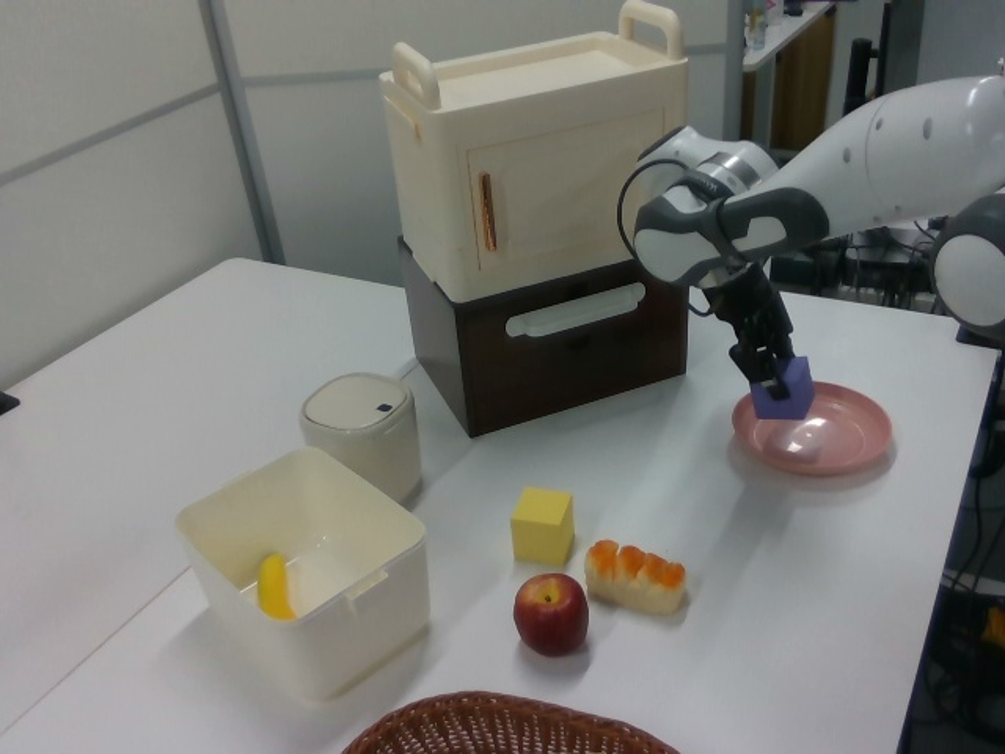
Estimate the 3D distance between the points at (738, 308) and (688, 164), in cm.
19.4
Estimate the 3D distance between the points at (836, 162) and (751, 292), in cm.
33.6
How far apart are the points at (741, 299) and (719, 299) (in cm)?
2.6
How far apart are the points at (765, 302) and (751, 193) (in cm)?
28.5
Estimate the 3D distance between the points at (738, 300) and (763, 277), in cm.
4.5
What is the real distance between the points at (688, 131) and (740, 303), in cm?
21.4
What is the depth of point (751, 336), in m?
1.159
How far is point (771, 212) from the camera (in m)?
0.863
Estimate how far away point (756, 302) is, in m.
1.145
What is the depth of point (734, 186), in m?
1.001
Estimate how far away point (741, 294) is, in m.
1.140
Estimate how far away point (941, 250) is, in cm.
69.1
